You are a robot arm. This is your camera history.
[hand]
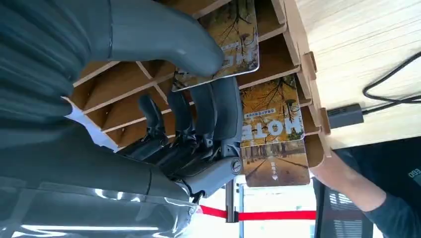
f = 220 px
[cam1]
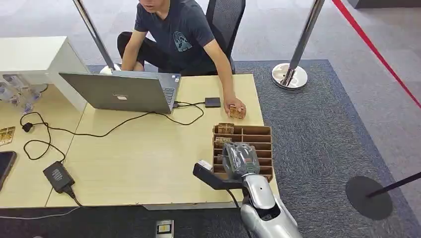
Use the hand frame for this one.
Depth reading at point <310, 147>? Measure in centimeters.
17.6 cm
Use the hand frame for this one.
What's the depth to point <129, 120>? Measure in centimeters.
17.8 cm
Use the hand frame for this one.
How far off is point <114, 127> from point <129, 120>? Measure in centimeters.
1.6 cm
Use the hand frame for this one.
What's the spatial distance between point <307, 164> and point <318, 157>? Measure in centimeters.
1.1 cm
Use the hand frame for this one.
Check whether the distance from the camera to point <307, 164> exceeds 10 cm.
yes
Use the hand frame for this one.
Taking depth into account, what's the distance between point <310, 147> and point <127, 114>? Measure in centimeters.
15.5 cm
